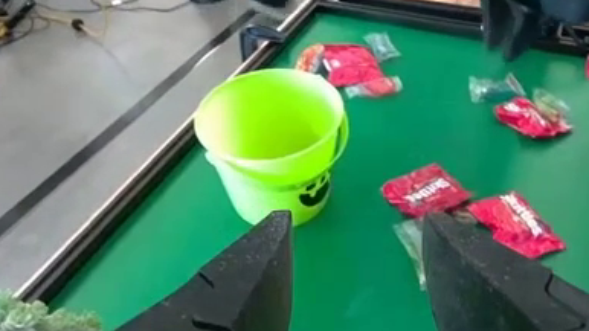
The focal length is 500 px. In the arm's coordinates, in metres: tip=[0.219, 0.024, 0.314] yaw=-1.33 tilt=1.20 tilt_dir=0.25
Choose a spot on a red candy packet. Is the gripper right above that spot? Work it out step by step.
Red candy packet: at (423, 192)
Going straight down, the gripper lands: below the image
Gap right in the image ≈ 0.099 m
Gap up in the image ≈ 0.305 m
Image right, in the arm's axes = (cos(yaw), sin(yaw)) = (cos(-1.33), sin(-1.33)) = (0.238, -0.971)
Image up, in the arm's axes = (-sin(yaw), cos(yaw)) = (0.971, 0.238)
Move = gap right × image right + gap up × image up = 0.099 × (0.238, -0.971) + 0.305 × (0.971, 0.238) = (0.320, -0.024) m
Goal = tip + move = (0.219, 0.024) + (0.320, -0.024) = (0.539, 0.000) m
Length of the move = √(0.320² + (-0.024)²) = 0.321 m
Lined up (within 0.02 m)? 0.321 ≥ 0.02, so no
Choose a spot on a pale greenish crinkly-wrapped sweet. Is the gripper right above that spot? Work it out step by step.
Pale greenish crinkly-wrapped sweet: at (12, 316)
Going straight down, the gripper lands: below the image
Gap right in the image ≈ -0.209 m
Gap up in the image ≈ 0.096 m
Image right, in the arm's axes = (cos(yaw), sin(yaw)) = (cos(-1.33), sin(-1.33)) = (0.238, -0.971)
Image up, in the arm's axes = (-sin(yaw), cos(yaw)) = (0.971, 0.238)
Move = gap right × image right + gap up × image up = -0.209 × (0.238, -0.971) + 0.096 × (0.971, 0.238) = (0.043, 0.226) m
Goal = tip + move = (0.219, 0.024) + (0.043, 0.226) = (0.262, 0.250) m
Length of the move = √(0.043² + 0.226²) = 0.230 m
Lined up (within 0.02 m)? 0.230 ≥ 0.02, so no
